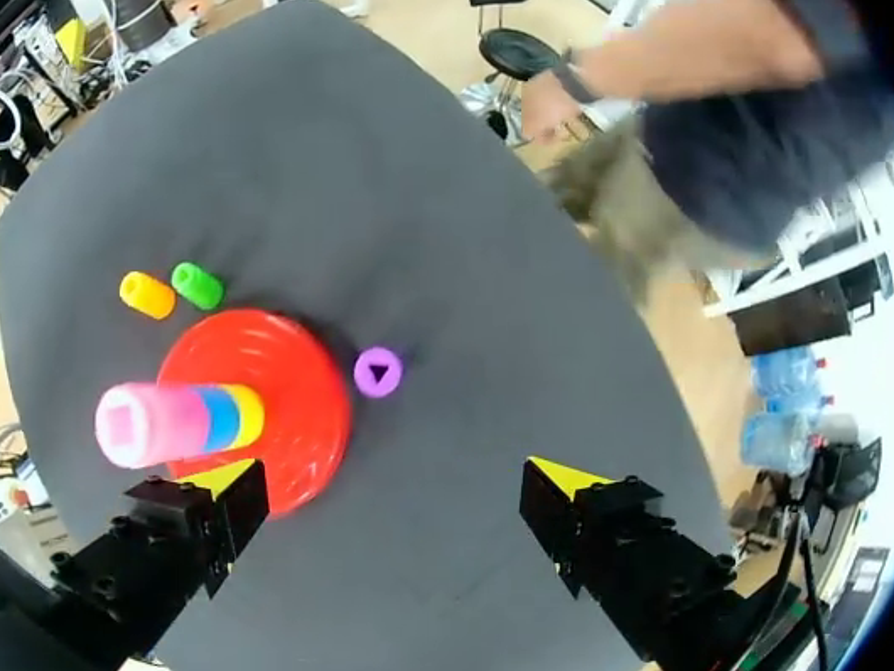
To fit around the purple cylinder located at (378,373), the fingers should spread 0.032 meters.
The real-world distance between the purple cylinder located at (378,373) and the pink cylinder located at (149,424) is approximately 0.156 meters.
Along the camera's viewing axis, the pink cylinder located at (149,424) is 0.115 meters out.
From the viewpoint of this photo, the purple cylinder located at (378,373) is 0.244 meters away.
